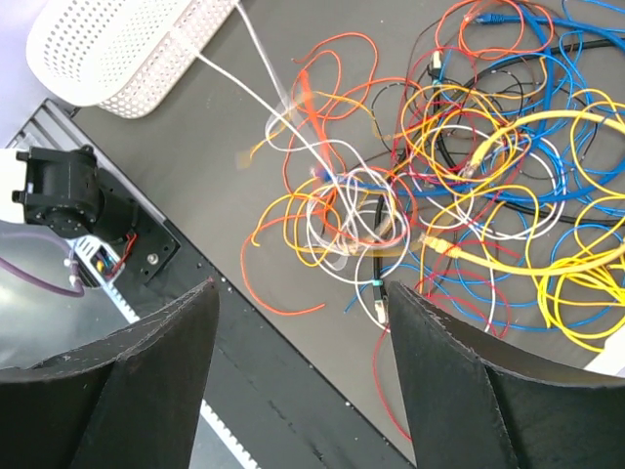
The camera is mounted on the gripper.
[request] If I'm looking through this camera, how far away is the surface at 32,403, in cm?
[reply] About 4.8 cm
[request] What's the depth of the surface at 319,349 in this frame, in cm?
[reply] About 41.4 cm
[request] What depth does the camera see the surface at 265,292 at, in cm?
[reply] About 44.9 cm
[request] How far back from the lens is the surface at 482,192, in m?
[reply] About 0.392 m
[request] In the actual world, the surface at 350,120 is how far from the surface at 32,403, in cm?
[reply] About 45.8 cm
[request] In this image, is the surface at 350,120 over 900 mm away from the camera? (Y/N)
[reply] N
